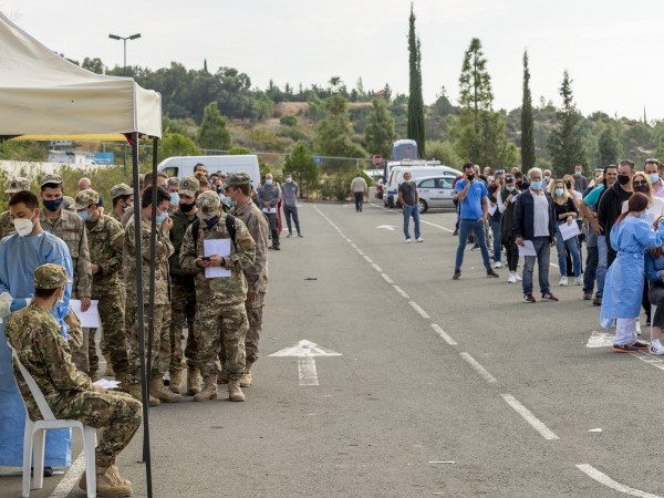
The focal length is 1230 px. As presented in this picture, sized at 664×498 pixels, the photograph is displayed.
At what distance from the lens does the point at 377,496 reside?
7815 mm

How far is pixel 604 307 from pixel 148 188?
5.51 meters

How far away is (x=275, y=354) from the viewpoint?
1424cm

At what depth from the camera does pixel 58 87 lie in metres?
7.90

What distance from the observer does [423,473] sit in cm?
839

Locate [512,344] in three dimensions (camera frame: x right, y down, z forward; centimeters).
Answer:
(214, 113, 1451)

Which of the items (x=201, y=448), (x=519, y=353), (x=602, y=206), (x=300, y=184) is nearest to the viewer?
(x=201, y=448)

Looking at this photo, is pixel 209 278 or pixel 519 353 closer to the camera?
pixel 209 278

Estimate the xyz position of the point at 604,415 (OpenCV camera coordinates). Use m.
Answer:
(2.27, 1.39, 10.17)

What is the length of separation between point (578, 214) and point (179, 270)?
42.0 ft

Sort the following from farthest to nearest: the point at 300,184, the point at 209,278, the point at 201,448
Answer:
the point at 300,184 → the point at 209,278 → the point at 201,448

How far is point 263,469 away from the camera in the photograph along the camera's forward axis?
28.3ft

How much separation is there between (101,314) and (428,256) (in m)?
18.2

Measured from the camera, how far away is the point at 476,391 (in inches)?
455

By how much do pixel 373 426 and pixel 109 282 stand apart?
2788mm

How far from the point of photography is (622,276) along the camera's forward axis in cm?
1342

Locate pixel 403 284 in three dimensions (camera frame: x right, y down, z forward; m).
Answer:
(1.30, 0.65, 22.35)

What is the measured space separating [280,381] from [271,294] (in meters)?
8.70

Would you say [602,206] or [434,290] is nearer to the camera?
[602,206]

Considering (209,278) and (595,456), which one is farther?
(209,278)

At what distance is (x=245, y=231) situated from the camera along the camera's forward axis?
11.3 m

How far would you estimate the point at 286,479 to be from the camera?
832 centimetres

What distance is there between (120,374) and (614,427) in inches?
176
